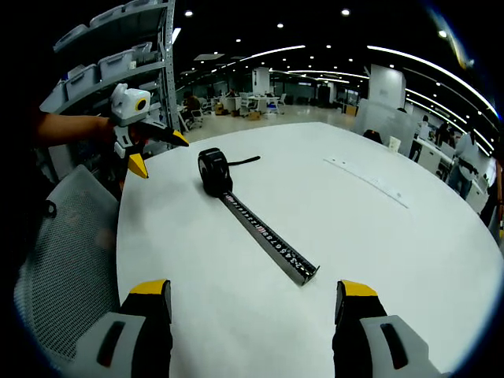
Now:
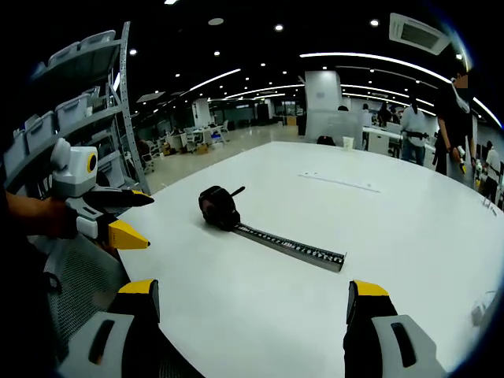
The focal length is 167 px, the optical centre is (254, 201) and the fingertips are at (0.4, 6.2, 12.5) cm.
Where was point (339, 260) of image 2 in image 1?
[307, 272]
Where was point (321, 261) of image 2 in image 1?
[286, 264]
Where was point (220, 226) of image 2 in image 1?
[209, 189]
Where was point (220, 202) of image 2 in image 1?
[214, 165]
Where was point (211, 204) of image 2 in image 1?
[204, 165]
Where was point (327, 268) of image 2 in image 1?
[291, 274]
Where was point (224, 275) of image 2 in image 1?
[187, 237]
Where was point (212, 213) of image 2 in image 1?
[206, 174]
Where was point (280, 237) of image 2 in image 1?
[259, 218]
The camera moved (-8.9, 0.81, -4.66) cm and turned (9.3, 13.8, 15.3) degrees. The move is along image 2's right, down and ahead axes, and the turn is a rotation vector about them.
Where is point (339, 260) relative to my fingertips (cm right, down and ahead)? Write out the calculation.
Same point in image 1: (307, 272)
Lens distortion: too large to triangulate
Depth: about 22.5 cm
Right of the camera: about 13.3 cm
Down from the camera: about 9.4 cm
Offset = (right, down, depth) - fingertips = (13.3, 9.4, 22.5) - (0.4, 6.2, 12.5) = (12.9, 3.2, 10.0) cm
Would closing now pinch that exact spot? no
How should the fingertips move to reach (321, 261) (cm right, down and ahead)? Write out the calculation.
Same point in image 1: (286, 264)
Lens distortion: too large to triangulate
Depth: about 23.8 cm
Right of the camera: about 10.7 cm
Down from the camera: about 9.7 cm
Offset = (right, down, depth) - fingertips = (10.7, 9.7, 23.8) - (0.4, 6.2, 12.5) = (10.3, 3.5, 11.3) cm
Would closing now pinch that exact spot? no
